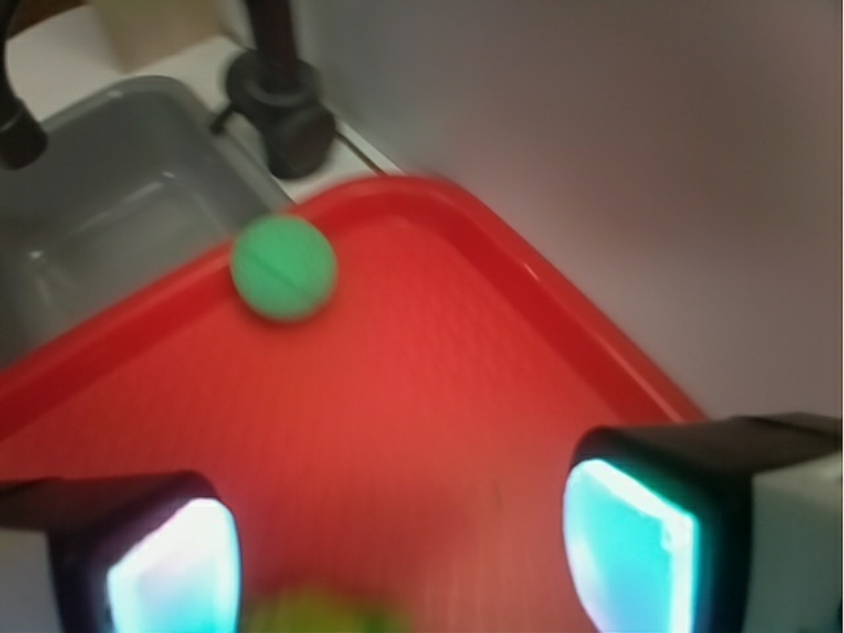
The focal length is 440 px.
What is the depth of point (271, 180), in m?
0.22
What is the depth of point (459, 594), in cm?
14.0
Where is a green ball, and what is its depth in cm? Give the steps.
Location: (282, 269)
Edges: (245, 229), (321, 305)
Size in the image = √((321 − 245)² + (305 − 229)²) = 107 px
True size ≈ 4.1 cm
Distance = focal length × true size ÷ size in the image = 440 × 4.1 ÷ 107 = 16.9 cm
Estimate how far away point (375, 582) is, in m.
0.14
